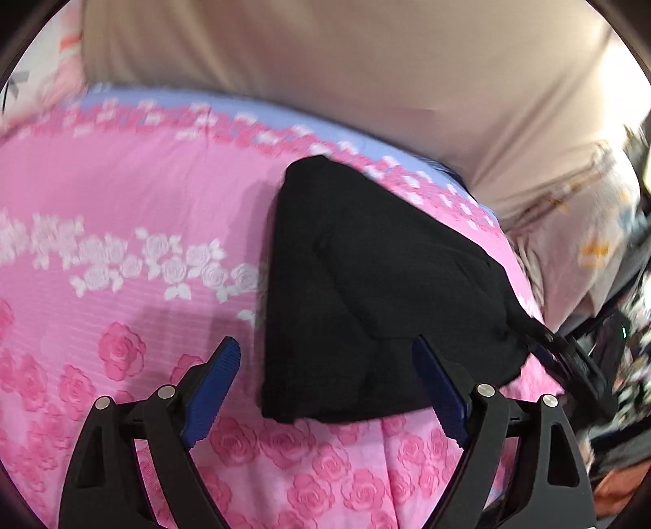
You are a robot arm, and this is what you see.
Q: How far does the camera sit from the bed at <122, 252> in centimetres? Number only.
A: 14.7
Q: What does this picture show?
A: A piece of folded black cloth lies on a pink floral bedspread, with black gripper jaws reaching in from the bottom and right.
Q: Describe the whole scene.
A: A folded black garment rests on a pink cover patterned with roses and edged in light blue. Large beige fabric fills the area behind it, and some patterned cloth shows at the upper left and on the right. Black gripper parts with blue pads are visible in the foreground.
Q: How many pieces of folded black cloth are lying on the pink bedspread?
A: Just one
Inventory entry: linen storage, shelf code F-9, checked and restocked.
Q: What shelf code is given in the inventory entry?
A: F-9
